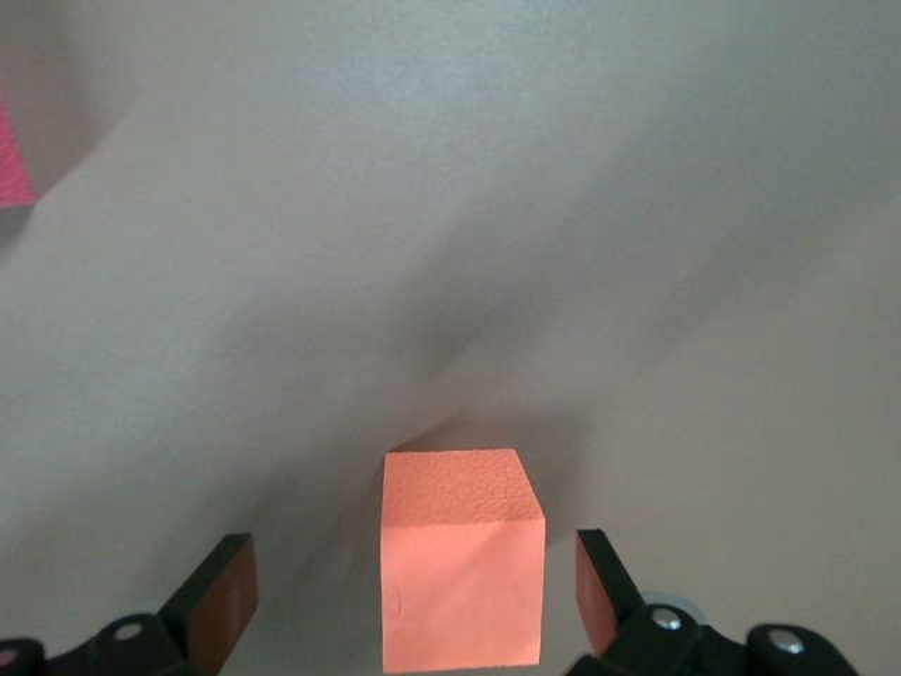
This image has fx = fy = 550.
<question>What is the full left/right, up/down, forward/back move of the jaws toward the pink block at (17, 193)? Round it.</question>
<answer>Left 14 centimetres / up 11 centimetres / forward 4 centimetres.</answer>
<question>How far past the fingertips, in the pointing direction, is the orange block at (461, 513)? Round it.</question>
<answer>2 centimetres.</answer>
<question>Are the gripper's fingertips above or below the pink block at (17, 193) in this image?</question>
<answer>Below.</answer>
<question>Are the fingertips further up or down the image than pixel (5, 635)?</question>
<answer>Up.</answer>
